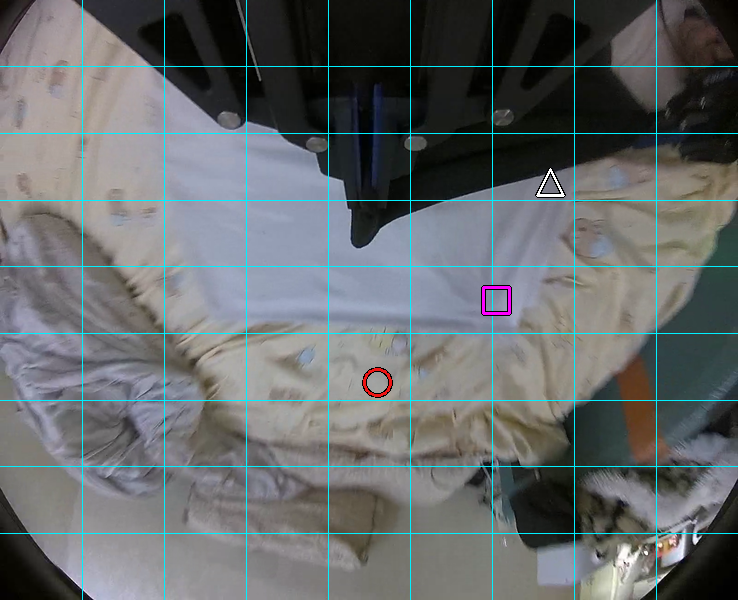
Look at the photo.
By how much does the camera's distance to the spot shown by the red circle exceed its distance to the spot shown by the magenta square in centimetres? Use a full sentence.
The depth gap between the spot shown by the magenta square and the farther spot shown by the red circle is 12.0 cm.
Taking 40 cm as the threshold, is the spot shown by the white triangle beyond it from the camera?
no
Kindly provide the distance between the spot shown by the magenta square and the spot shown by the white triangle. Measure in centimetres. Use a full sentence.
Between the spot shown by the magenta square and the spot shown by the white triangle, the distance is 13.7 cm.
